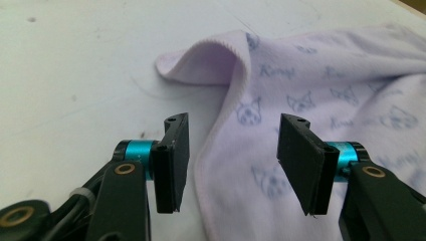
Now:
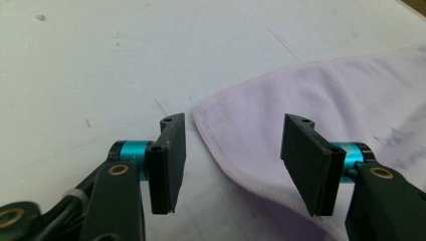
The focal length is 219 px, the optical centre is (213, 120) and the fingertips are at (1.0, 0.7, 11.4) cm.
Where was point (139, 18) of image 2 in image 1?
[117, 15]
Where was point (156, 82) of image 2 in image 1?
[132, 64]
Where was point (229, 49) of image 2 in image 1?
[198, 35]
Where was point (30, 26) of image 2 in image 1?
[22, 27]
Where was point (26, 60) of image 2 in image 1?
[20, 53]
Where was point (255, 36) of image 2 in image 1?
[223, 23]
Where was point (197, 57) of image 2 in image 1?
[169, 43]
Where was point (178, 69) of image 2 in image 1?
[152, 53]
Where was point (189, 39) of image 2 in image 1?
[161, 29]
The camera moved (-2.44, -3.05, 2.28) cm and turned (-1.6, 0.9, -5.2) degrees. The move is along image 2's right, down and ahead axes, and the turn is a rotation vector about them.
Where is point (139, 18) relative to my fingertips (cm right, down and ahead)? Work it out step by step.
Same point in image 1: (117, 15)
Lens distortion: small
Without the rotation = (117, 15) rotated by (1.6, -0.9, 5.2) degrees = (122, -2)
Parallax in y = -2 - 18 = -20 px
Pixels from centre = -2 - 120 = -122 px
Depth = (focal length * move down - pixels from centre * move ahead) / parallax = (219 * (-3.05) - (-122) * 2.28) / (-20) = (-667.95 - (-278.16)) / (-20) = -389.79 / (-20) = 19.5 cm
Right of the camera ≈ -6.7 cm
Down from the camera ≈ -9.2 cm
From the fingertips = (right, down, depth) - fingertips = (-6.7, -9.2, 19.5) - (1.0, 0.7, 11.4) = (-7.7, -9.9, 8.1) cm
Is that point where the fingertips would close? no
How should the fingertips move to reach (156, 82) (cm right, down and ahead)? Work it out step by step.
Same point in image 1: (132, 64)
Lens distortion: small
Without the rotation = (132, 64) rotated by (1.6, -0.9, 5.2) degrees = (133, 50)
Parallax in y = 50 - 82 = -32 px
Pixels from centre = 50 - 120 = -70 px
Depth = (focal length * move down - pixels from centre * move ahead) / parallax = (219 * (-3.05) - (-70) * 2.28) / (-32) = (-667.95 - (-159.6)) / (-32) = -508.35 / (-32) = 15.9 cm
Right of the camera = (x - centre x) * depth / focal length = (156 - 213) * 15.9 / 219 = -4.1 cm
Down from the camera = (y - centre y) * depth / focal length = (82 - 120) * 15.9 / 219 = -2.8 cm
From the fingertips = (right, down, depth) - fingertips = (-4.1, -2.8, 15.9) - (1.0, 0.7, 11.4) = (-5.1, -3.5, 4.5) cm
Is that point where the fingertips would close? no
